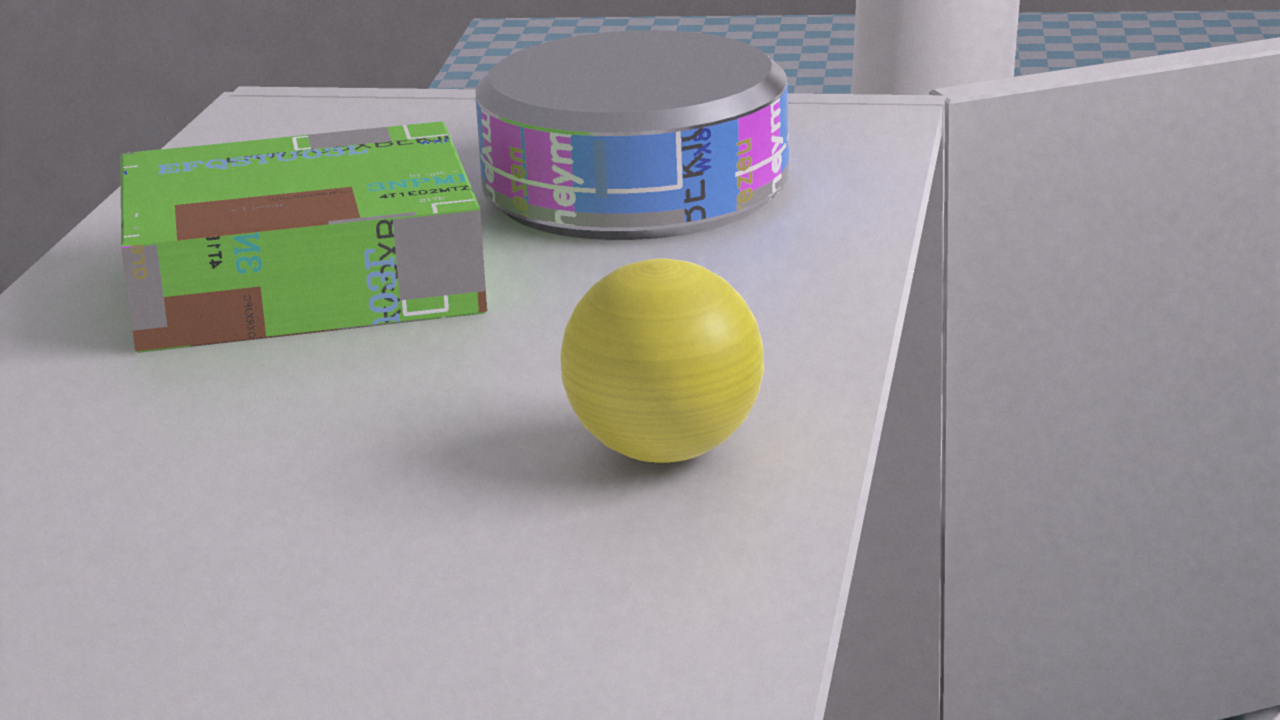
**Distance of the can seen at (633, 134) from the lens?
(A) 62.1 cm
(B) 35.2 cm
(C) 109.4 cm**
A

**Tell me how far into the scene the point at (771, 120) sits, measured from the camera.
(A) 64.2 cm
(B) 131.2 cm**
A

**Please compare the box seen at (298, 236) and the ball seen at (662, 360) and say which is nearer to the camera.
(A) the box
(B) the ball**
B

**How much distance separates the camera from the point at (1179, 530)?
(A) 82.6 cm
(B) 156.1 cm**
A

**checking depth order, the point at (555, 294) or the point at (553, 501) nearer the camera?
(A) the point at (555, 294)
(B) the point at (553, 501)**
B

